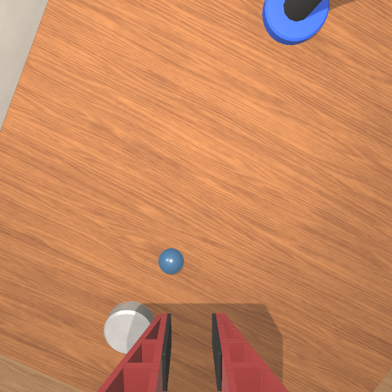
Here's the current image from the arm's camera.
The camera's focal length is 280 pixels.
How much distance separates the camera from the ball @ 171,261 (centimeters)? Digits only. 44.8
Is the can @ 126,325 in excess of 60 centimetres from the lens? no
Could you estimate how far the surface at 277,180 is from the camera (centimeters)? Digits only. 46.5
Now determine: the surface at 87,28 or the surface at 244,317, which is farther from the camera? surface at 244,317
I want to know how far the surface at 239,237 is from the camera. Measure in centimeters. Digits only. 48.4
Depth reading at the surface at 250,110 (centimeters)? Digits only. 44.4
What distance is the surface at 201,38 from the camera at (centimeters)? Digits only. 42.4
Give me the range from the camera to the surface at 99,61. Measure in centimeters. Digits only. 43.0
